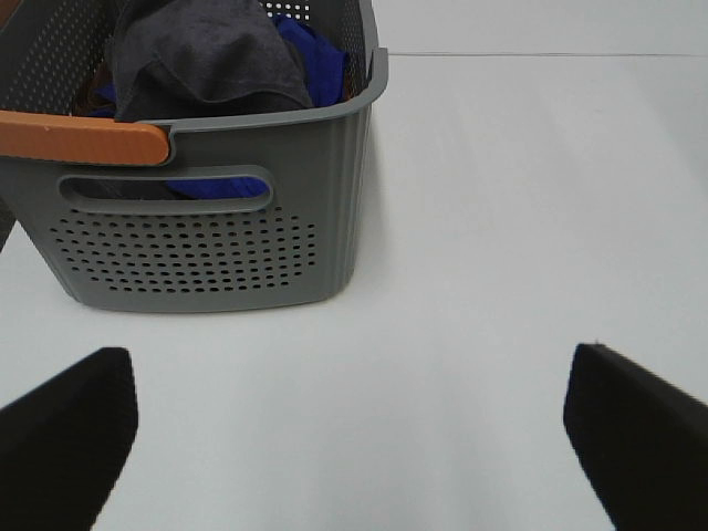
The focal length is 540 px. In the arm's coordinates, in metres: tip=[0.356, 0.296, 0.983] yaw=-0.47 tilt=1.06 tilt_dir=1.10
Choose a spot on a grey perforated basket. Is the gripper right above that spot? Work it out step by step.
Grey perforated basket: at (211, 237)
Going straight down, the gripper lands: below the picture
Gap right in the picture ~ -0.087 m
Gap up in the picture ~ 0.176 m
Picture right, in the arm's axes = (cos(yaw), sin(yaw)) = (cos(-0.47), sin(-0.47)) = (0.892, -0.453)
Picture up, in the arm's axes = (-sin(yaw), cos(yaw)) = (0.453, 0.892)
Move = gap right * picture right + gap up * picture up = -0.087 * (0.892, -0.453) + 0.176 * (0.453, 0.892) = (0.002, 0.196) m
New position = tip + move = (0.356, 0.296) + (0.002, 0.196) = (0.358, 0.492) m
Length of the move = sqrt(0.002**2 + 0.196**2) = 0.196 m
Lined up (within 0.02 m)? 0.196 >= 0.02, so no
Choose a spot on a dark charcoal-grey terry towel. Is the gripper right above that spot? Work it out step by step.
Dark charcoal-grey terry towel: at (211, 56)
Going straight down, the gripper lands: below the picture
Gap right in the picture ~ -0.118 m
Gap up in the picture ~ 0.380 m
Picture right, in the arm's axes = (cos(yaw), sin(yaw)) = (cos(-0.47), sin(-0.47)) = (0.892, -0.453)
Picture up, in the arm's axes = (-sin(yaw), cos(yaw)) = (0.453, 0.892)
Move = gap right * picture right + gap up * picture up = -0.118 * (0.892, -0.453) + 0.380 * (0.453, 0.892) = (0.067, 0.392) m
New position = tip + move = (0.356, 0.296) + (0.067, 0.392) = (0.423, 0.688) m
Length of the move = sqrt(0.067**2 + 0.392**2) = 0.398 m
Lined up (within 0.02 m)? 0.398 >= 0.02, so no
